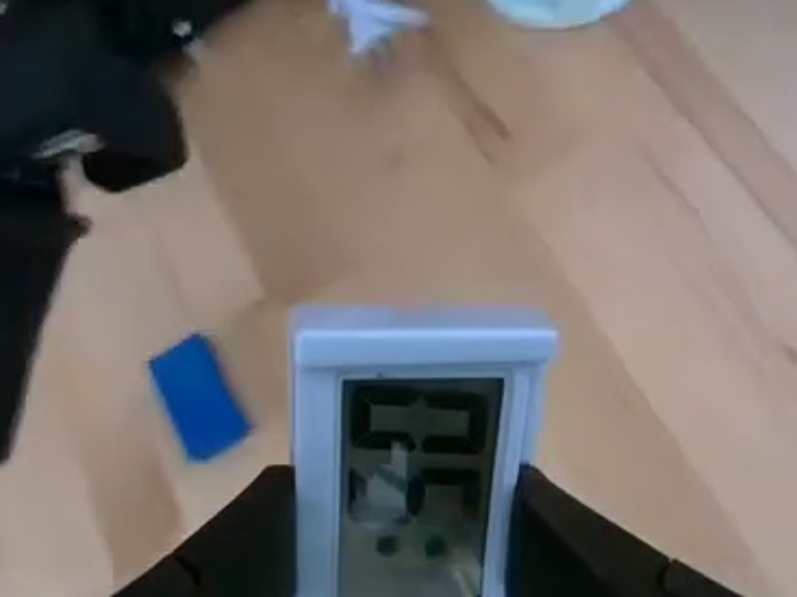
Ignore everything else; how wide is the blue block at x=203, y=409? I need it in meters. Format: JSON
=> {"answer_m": 0.034}
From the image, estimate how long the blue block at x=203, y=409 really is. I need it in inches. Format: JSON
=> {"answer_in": 2.5}
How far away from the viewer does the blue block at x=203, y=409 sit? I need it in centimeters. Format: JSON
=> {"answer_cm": 36.6}
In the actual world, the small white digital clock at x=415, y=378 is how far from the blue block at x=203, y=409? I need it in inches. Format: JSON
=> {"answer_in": 11.2}
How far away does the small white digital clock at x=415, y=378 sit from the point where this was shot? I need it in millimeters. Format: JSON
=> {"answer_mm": 93}
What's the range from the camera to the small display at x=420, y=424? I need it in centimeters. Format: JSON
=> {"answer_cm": 9.5}
